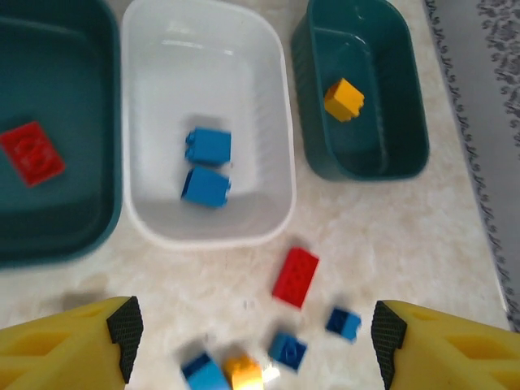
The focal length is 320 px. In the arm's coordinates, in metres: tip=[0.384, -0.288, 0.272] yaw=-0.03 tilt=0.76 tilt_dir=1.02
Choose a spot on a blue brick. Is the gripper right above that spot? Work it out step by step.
Blue brick: pixel (208, 144)
Going straight down, the gripper lands at: (147, 274)
Gap right in the picture ≈ 0.046 m
Gap up in the picture ≈ 0.130 m
Picture right, in the arm's axes = (cos(yaw), sin(yaw)) = (cos(-0.03), sin(-0.03)) = (1.000, -0.030)
Picture up, in the arm's axes = (-sin(yaw), cos(yaw)) = (0.030, 1.000)
Move = gap right * picture right + gap up * picture up = 0.046 * (1.000, -0.030) + 0.130 * (0.030, 1.000) = (0.050, 0.129) m
New position = tip + move = (0.384, -0.288) + (0.050, 0.129) = (0.434, -0.159) m
Distance to move = sqrt(0.050^2 + 0.129^2) = 0.138 m
Lined up (within 0.02 m)? 0.138 >= 0.02, so no
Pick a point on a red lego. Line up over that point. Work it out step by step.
Red lego: pixel (296, 274)
Going straight down, the gripper lands at: (147, 274)
Gap right in the picture ≈ 0.159 m
Gap up in the picture ≈ -0.001 m
Picture right, in the arm's axes = (cos(yaw), sin(yaw)) = (cos(-0.03), sin(-0.03)) = (1.000, -0.030)
Picture up, in the arm's axes = (-sin(yaw), cos(yaw)) = (0.030, 1.000)
Move = gap right * picture right + gap up * picture up = 0.159 * (1.000, -0.030) + (-0.001) * (0.030, 1.000) = (0.159, -0.006) m
New position = tip + move = (0.384, -0.288) + (0.159, -0.006) = (0.543, -0.294) m
Distance to move = sqrt(0.159^2 + (-0.006)^2) = 0.159 m
Lined up before moving (within 0.02 m)? 0.159 >= 0.02, so no
